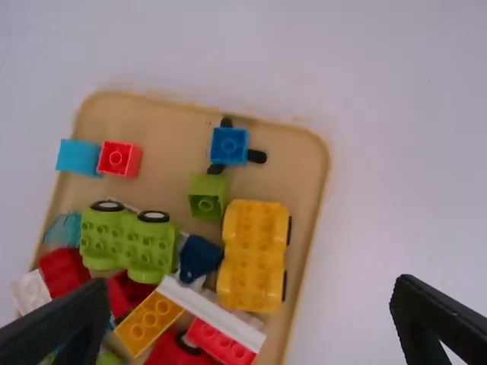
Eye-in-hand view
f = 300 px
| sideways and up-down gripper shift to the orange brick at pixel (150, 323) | 9.0 cm to the left and 15.5 cm down |
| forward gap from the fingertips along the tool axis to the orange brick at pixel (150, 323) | 11.2 cm |
